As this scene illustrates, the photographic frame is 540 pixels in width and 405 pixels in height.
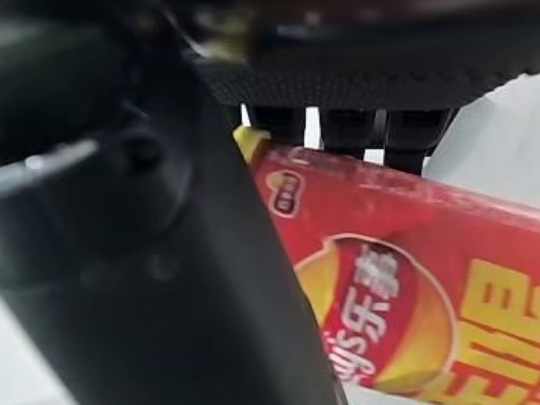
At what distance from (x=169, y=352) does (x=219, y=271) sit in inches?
0.52

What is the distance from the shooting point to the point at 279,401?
0.066m

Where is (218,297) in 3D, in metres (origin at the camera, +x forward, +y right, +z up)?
(0.061, -0.007, -0.013)

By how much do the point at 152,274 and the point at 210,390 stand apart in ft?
0.063

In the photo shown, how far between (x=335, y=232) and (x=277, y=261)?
0.049m

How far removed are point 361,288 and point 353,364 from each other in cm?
2.3

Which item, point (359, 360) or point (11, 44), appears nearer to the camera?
point (11, 44)

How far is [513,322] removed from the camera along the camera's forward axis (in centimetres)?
10.7

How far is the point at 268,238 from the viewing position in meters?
0.068

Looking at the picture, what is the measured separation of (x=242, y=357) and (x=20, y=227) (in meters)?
0.032

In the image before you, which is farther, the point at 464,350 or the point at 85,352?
the point at 464,350

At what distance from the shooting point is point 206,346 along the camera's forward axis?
62 millimetres

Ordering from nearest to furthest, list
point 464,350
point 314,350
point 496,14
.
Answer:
point 496,14
point 314,350
point 464,350

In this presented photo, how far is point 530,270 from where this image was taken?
4.31 inches

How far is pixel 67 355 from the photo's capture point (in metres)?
0.063

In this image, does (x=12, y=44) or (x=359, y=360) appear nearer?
(x=12, y=44)

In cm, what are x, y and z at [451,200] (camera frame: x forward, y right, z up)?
(12.0, 4.9, 0.1)

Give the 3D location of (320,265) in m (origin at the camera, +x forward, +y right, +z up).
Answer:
(0.114, 0.013, -0.016)

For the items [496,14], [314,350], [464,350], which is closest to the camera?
[496,14]

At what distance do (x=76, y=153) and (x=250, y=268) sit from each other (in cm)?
2.5

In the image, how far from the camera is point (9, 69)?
0.189ft

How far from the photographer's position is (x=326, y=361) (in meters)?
0.074

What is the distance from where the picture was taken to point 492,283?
0.109m
